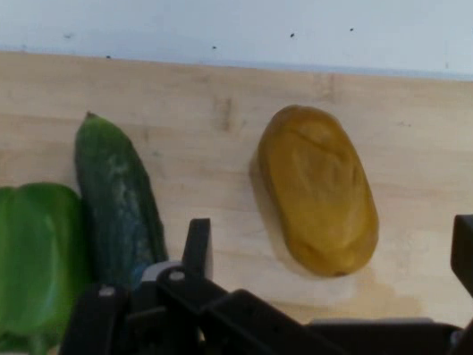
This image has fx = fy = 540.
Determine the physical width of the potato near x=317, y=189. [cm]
approximately 4.7 centimetres

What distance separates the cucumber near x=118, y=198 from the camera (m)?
approximately 0.283 metres

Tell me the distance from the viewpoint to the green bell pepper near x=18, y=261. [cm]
approximately 25.6 centimetres

